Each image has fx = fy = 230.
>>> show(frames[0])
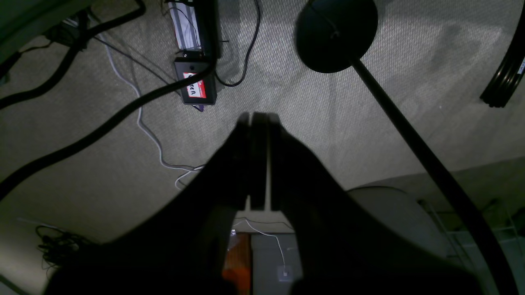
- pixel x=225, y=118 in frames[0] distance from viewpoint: 776 mm
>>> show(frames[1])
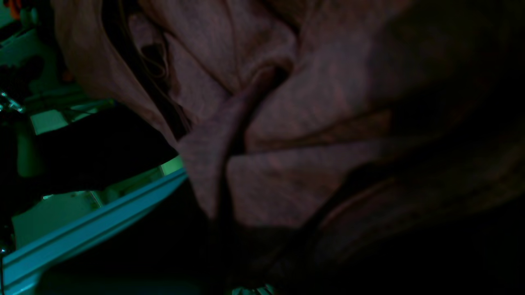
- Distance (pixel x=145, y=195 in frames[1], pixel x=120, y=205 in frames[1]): 28 mm
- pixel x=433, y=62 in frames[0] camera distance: 622 mm
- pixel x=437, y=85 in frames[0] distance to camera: 668 mm
